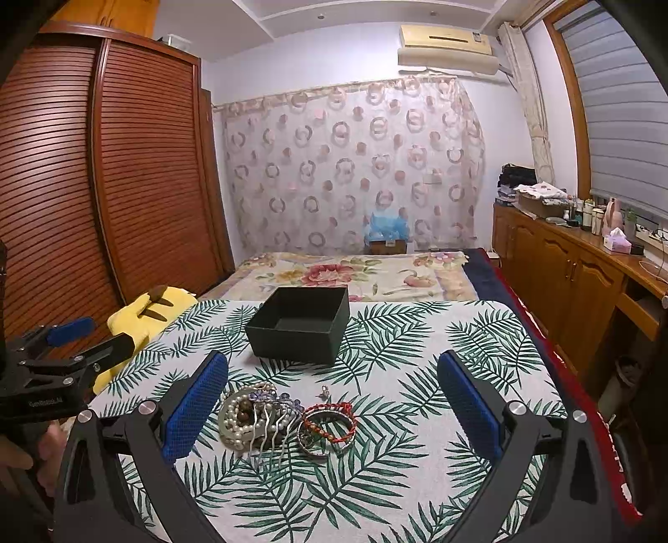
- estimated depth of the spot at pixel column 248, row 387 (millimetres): 292
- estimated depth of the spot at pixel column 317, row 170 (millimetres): 2067
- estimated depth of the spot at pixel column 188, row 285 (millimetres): 1188
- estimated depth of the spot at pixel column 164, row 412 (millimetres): 65
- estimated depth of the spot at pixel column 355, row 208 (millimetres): 2162
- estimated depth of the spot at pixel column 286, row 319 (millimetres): 460
